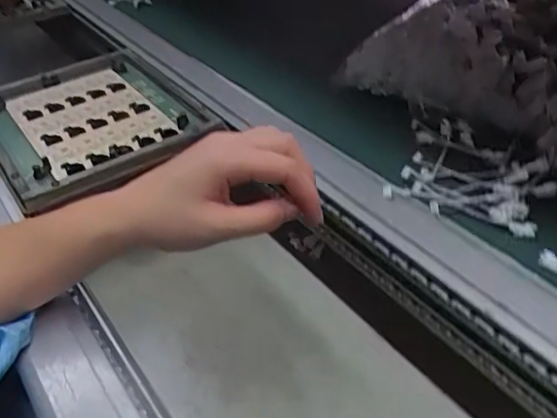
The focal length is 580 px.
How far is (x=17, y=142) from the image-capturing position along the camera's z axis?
0.568 meters

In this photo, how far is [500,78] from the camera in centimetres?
50.7

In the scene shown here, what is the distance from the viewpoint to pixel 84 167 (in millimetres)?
526

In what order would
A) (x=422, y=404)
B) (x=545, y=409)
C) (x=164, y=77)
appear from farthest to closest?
(x=164, y=77) > (x=422, y=404) > (x=545, y=409)

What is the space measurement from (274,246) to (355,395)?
0.175m

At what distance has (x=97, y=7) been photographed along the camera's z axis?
83.0cm

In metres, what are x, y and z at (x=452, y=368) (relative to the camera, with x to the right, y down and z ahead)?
(0.167, 0.154, 0.562)

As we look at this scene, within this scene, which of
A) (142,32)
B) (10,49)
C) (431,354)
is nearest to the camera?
(431,354)

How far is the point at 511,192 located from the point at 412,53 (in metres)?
0.179

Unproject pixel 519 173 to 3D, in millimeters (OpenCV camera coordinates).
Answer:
(192, -28, 465)

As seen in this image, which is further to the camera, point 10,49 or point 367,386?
point 10,49

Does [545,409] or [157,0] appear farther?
[157,0]

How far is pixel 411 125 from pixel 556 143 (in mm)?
123

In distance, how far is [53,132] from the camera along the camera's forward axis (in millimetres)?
580

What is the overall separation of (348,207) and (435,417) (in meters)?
0.170

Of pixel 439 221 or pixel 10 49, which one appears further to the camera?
pixel 10 49

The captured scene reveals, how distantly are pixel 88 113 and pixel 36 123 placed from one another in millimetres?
53

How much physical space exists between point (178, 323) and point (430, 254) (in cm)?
22.9

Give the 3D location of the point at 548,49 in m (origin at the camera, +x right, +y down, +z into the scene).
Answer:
(0.237, -0.140, 0.513)

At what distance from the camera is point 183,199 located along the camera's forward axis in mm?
358

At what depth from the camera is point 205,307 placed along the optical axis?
52.6 cm

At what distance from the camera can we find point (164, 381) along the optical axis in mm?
476

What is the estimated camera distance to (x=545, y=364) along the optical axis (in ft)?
1.148
